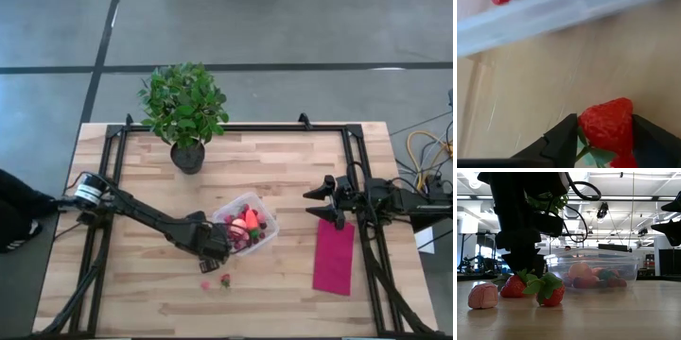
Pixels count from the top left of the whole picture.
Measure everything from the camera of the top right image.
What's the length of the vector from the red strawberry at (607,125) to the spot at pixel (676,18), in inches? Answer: 3.1 inches
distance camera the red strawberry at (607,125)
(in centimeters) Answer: 8.8 centimeters
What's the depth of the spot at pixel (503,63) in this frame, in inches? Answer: 5.4 inches
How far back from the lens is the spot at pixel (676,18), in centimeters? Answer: 10.6 centimeters
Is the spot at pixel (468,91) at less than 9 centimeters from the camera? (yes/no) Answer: no
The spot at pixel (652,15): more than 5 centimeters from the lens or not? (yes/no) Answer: yes
